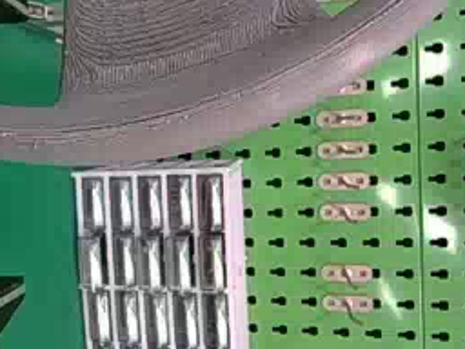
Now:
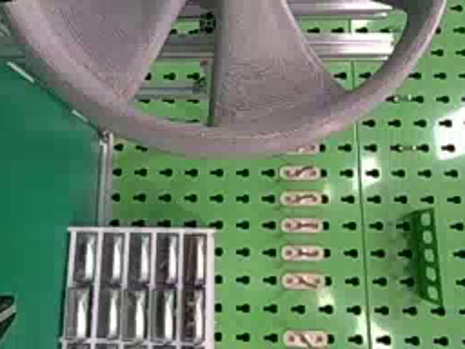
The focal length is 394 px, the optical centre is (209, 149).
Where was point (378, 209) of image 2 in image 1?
[440, 126]
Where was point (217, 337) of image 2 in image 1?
[249, 272]
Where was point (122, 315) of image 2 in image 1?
[138, 263]
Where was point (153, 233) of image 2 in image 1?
[162, 175]
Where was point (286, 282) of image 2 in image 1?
[324, 214]
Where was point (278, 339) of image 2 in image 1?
[317, 273]
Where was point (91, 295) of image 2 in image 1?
[104, 243]
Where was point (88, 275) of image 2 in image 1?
[97, 223]
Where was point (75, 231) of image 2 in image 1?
[80, 177]
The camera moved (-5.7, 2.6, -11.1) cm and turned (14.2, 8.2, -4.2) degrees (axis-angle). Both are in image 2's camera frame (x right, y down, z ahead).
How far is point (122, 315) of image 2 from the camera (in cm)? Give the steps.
Same point in image 1: (138, 263)
Lens distortion: small
Corrected for the turn = (138, 263) rotated by (-14.2, -8.2, 4.2) degrees = (52, 378)
Shift in x = 52 - 122 = -70 px
Pixels from centre = 52 - 209 = -157 px
Depth = (focal length * move right - pixels from centre * move ahead) / shift = (394 * (-5.7) - (-157) * (-11.1)) / (-70) = (-2245.8 - 1742.7) / (-70) = -3988.5 / (-70) = 57.0 cm
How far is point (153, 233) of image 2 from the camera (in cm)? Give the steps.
Same point in image 1: (162, 175)
Lens distortion: small
Corrected for the turn = (162, 175) rotated by (-14.2, -8.2, 4.2) degrees = (94, 273)
Shift in x = 94 - 153 = -59 px
Pixels from centre = 94 - 209 = -115 px
Depth = (focal length * move right - pixels from centre * move ahead) / shift = (394 * (-5.7) - (-115) * (-11.1)) / (-59) = (-2245.8 - 1276.5) / (-59) = -3522.3 / (-59) = 59.7 cm
